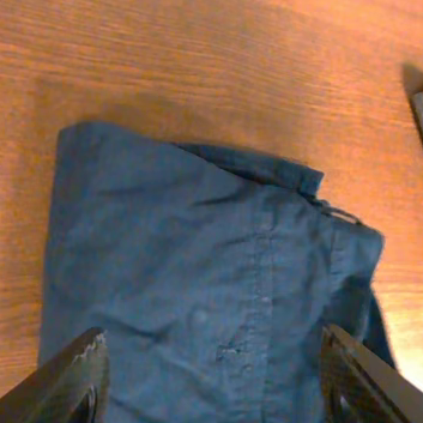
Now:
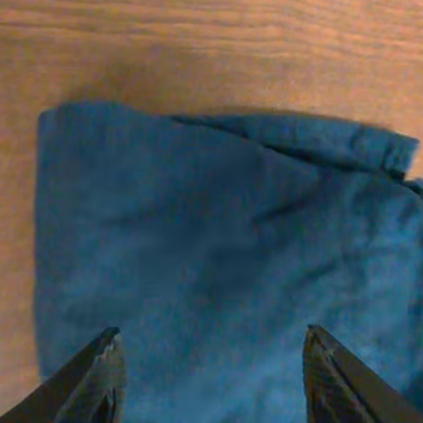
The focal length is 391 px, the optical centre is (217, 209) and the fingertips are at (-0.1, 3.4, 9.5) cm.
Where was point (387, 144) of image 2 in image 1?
[300, 174]
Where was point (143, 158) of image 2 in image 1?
[127, 161]
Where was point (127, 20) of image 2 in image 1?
[124, 76]
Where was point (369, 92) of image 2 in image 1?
[291, 138]
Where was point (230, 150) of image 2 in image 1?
[187, 164]
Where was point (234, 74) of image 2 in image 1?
[194, 117]
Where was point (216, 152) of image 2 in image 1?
[176, 161]
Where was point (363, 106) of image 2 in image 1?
[287, 146]
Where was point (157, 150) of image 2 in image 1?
[137, 156]
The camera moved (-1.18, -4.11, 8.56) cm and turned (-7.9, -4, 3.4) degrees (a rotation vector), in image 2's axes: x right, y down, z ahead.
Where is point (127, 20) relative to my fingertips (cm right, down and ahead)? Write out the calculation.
Match in image 1: (124, 76)
Lens distortion: small
With the camera's turn undone = (124, 76) rotated by (7.9, 4, -3.4) degrees = (138, 20)
Disparity in x = 138 - 127 = 11 px
Pixels from centre = 138 - 217 = -79 px
Depth = (focal length * move right - pixels from centre * move ahead) / disparity = (391 * (-1.18) - (-79) * 8.56) / 11 = (-461.38 - (-676.24)) / 11 = 214.86 / 11 = 19.5 cm
Right of the camera = (x - centre x) * depth / focal length = (127 - 217) * 19.5 / 391 = -4.5 cm
Down from the camera = (y - centre y) * depth / focal length = (20 - 209) * 19.5 / 391 = -9.4 cm
From the fingertips = (right, down, depth) - fingertips = (-4.5, -9.4, 19.5) - (-0.1, 3.4, 9.5) = (-4.4, -12.8, 10.0) cm
Between the fingers? no
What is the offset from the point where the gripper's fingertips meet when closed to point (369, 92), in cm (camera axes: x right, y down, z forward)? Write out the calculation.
Match in image 1: (291, 138)
Lens distortion: small
With the camera's turn undone = (291, 138) rotated by (7.9, 4, -3.4) degrees = (317, 73)
Disparity in x = 317 - 369 = -52 px
Pixels from centre = 317 - 217 = 100 px
Depth = (focal length * move right - pixels from centre * move ahead) / disparity = (391 * (-1.18) - 100 * 8.56) / (-52) = (-461.38 - 856) / (-52) = -1317.38 / (-52) = 25.3 cm
Right of the camera = (x - centre x) * depth / focal length = (369 - 217) * 25.3 / 391 = 9.8 cm
Down from the camera = (y - centre y) * depth / focal length = (92 - 209) * 25.3 / 391 = -7.6 cm
From the fingertips = (right, down, depth) - fingertips = (9.8, -7.6, 25.3) - (-0.1, 3.4, 9.5) = (9.9, -11.0, 15.8) cm
Between the fingers? no
